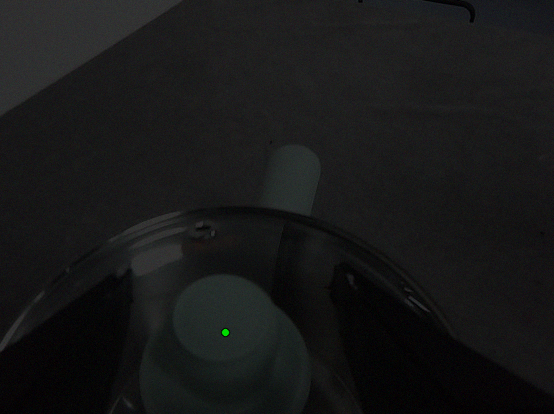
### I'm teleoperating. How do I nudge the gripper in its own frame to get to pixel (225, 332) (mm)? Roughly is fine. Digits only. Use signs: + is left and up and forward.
(3, -13, -5)

